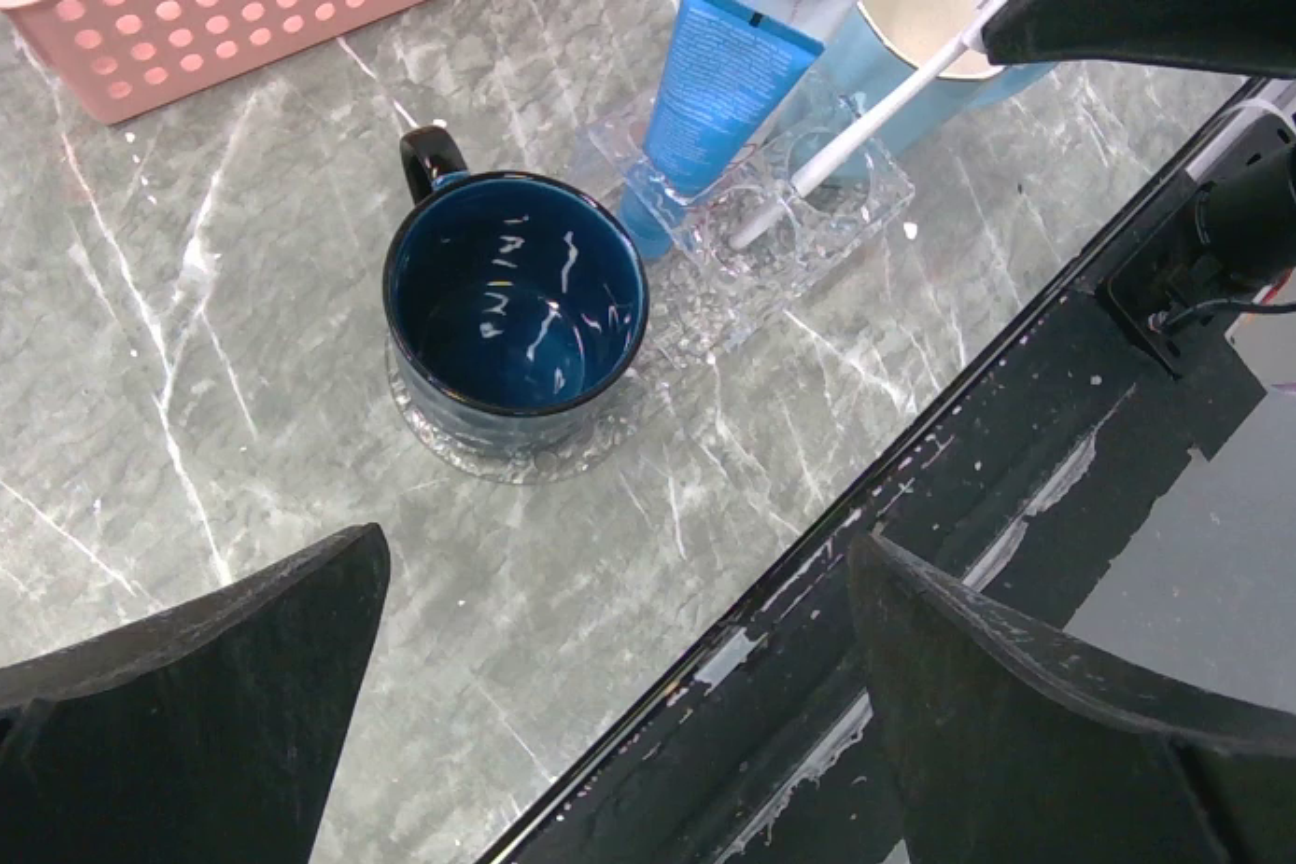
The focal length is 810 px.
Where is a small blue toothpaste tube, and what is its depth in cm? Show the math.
Location: (740, 55)
Endpoints: (666, 64), (754, 133)
Size in pixels = sqrt((754 - 666)**2 + (133 - 64)**2) = 112 px
True size ~ 3.8 cm
Distance = focal length * true size / size in pixels = 810 * 3.8 / 112 = 27.5 cm
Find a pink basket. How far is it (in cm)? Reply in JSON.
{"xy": [135, 51], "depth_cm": 30.5}
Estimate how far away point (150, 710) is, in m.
0.080
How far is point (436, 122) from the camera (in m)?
0.373
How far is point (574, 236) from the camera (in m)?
0.300
